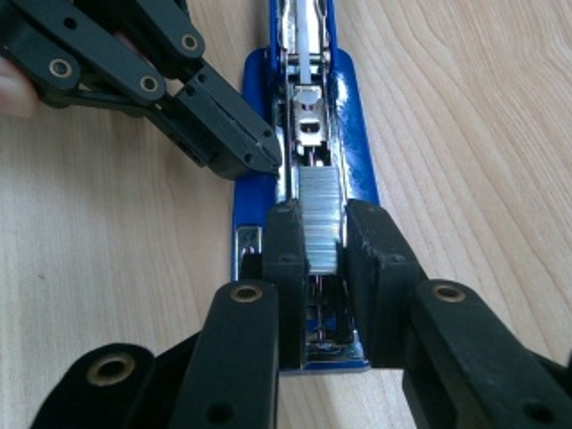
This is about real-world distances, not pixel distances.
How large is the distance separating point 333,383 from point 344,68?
0.125m

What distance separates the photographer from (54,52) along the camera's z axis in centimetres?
9.8

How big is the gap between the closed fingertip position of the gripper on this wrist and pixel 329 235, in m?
0.017

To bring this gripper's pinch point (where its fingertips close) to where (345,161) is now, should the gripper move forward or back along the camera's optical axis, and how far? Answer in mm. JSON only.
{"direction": "forward", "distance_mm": 37}

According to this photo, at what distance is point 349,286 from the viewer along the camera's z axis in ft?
0.299

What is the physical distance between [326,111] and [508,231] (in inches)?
3.54

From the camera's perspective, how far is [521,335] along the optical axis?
0.467ft

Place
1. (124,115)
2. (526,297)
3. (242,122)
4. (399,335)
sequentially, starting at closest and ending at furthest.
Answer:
(399,335), (242,122), (526,297), (124,115)

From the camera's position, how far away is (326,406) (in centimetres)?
13.3

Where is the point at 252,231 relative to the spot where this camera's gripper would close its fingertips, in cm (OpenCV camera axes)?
(-2.1, -0.1, 1.5)

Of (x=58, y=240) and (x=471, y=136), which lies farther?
(x=471, y=136)

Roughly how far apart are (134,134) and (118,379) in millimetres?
132

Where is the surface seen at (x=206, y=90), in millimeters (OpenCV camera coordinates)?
(-24, -38, 119)

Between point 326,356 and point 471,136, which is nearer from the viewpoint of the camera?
point 326,356

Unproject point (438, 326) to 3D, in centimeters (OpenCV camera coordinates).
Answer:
(2.4, 1.8, 6.1)

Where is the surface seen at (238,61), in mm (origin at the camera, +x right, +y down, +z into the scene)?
(-22, -71, 181)

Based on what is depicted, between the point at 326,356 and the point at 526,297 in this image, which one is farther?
the point at 526,297

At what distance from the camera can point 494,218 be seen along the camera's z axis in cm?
15.8

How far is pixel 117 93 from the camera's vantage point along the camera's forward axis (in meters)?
0.112

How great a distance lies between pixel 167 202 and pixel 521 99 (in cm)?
16.6

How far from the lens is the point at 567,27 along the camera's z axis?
0.194 metres

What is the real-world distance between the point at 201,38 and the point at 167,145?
0.189 feet

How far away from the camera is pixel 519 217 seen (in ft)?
0.519

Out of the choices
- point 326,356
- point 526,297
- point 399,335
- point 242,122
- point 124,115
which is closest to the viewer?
point 399,335

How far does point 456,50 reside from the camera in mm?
187

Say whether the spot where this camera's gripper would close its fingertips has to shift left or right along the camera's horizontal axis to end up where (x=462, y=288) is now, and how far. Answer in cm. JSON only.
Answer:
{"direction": "right", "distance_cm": 2.1}

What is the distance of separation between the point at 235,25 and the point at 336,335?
0.511ft
